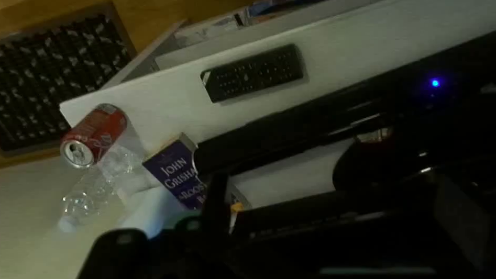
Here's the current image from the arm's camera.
- shallower of the small lit blue light at (435,83) and the book at (174,170): the small lit blue light
- the black soundbar at (292,131) distance from viewpoint: 23.9 inches
- est. length of the black remote at (253,73): 6.5 inches
- dist the book at (174,170) to the small lit blue light at (435,83): 18.9 inches
- the black remote at (253,73) physical width: 2.3 inches
